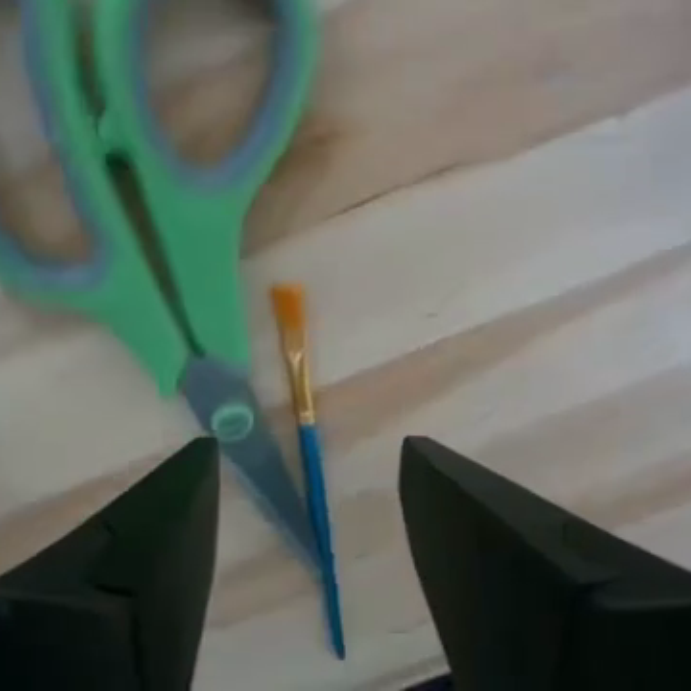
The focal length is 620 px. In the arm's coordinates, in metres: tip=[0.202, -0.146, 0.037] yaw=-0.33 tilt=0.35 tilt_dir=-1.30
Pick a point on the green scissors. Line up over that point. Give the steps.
Green scissors: pixel (189, 346)
Where the gripper would land: (258, 313)
Offset right in the image ≈ -0.018 m
Offset up in the image ≈ -0.004 m
Image right, in the arm's axes = (cos(yaw), sin(yaw)) = (cos(-0.33), sin(-0.33)) = (0.946, -0.324)
Image up, in the arm's axes = (-sin(yaw), cos(yaw)) = (0.324, 0.946)
Move = offset right * image right + offset up * image up = -0.018 * (0.946, -0.324) + (-0.004) * (0.324, 0.946) = (-0.018, 0.002) m
New position = tip + move = (0.202, -0.146) + (-0.018, 0.002) = (0.184, -0.144) m
Distance to move = sqrt((-0.018)^2 + 0.002^2) = 0.018 m
Lined up before the move (within 0.02 m)? 0.018 < 0.02, so yes
